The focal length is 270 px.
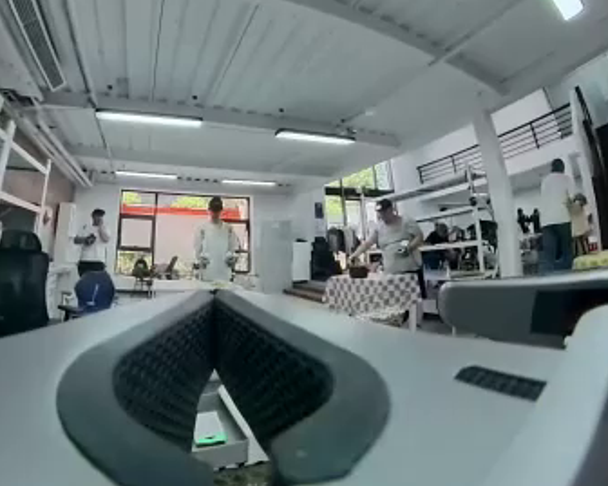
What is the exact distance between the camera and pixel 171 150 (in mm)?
4316

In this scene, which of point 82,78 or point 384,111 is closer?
point 82,78

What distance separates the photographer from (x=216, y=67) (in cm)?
223.2

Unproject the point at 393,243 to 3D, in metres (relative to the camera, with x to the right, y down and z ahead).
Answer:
(1.089, 0.023, 3.513)

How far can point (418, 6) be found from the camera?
177.3 cm

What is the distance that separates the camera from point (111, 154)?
386.7 centimetres

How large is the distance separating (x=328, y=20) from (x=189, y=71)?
1506mm

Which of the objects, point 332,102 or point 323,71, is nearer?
point 323,71

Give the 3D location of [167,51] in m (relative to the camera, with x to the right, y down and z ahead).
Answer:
(-1.168, -1.725, 1.834)

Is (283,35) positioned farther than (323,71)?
No

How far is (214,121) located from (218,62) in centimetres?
96.8

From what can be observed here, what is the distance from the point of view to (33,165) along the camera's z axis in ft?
5.33

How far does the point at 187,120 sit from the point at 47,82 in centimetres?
153.4

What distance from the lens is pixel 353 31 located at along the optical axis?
177.5 centimetres

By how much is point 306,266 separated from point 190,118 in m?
5.76

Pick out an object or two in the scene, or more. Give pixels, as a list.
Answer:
- container (227,420)

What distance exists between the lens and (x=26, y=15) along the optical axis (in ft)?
2.41

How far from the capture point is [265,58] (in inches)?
87.93
